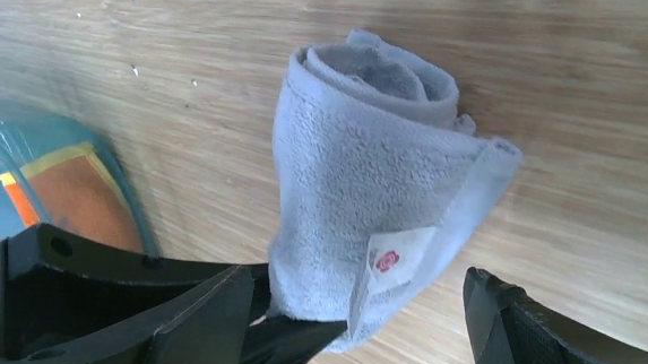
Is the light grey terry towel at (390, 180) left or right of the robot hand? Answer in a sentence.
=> Horizontally, the light grey terry towel at (390, 180) is offset from the gripper to the right.
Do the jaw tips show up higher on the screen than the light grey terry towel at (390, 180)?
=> No.
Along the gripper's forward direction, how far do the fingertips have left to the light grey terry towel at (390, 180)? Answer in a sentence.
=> The remaining forward travel before the fingers are even with the light grey terry towel at (390, 180) is 0.4 inches.
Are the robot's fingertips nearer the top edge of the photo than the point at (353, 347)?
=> Yes.
